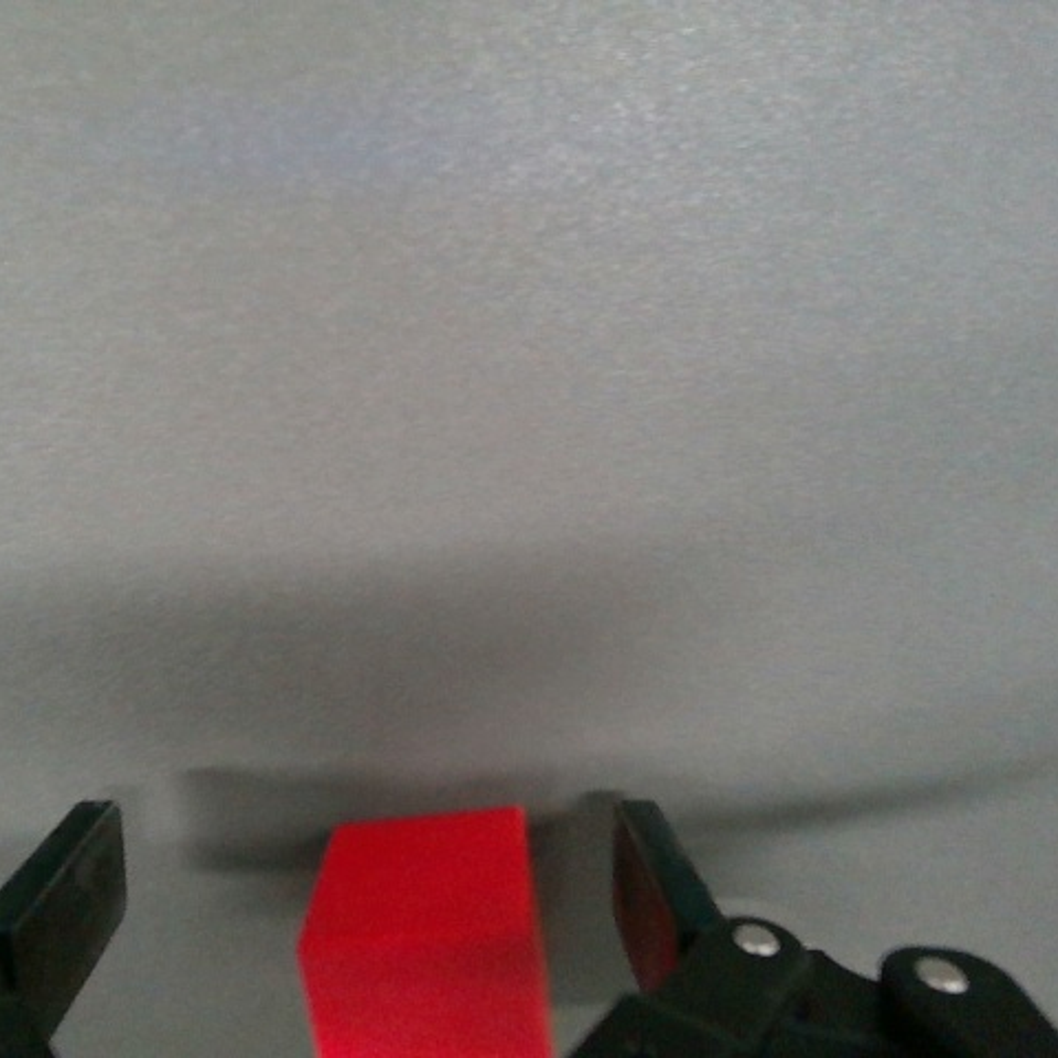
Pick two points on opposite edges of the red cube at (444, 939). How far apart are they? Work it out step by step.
Physical size ≈ 3.6 cm
Endpoints: (298, 954), (539, 930)
Size in pixels = √((539 - 298)² + (954 - 930)²) = 242 px
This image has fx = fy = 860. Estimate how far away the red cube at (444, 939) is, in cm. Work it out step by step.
Distance from the camera = focal length · physical size / size in pixels = 860 · 3.6 / 242 = 12.8 cm
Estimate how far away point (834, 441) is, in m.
0.14
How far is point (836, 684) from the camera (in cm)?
14.5
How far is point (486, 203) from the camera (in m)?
0.14
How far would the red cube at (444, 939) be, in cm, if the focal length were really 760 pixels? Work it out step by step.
Distance from the camera = focal length · physical size / size in pixels = 760 · 3.6 / 242 = 11.3 cm
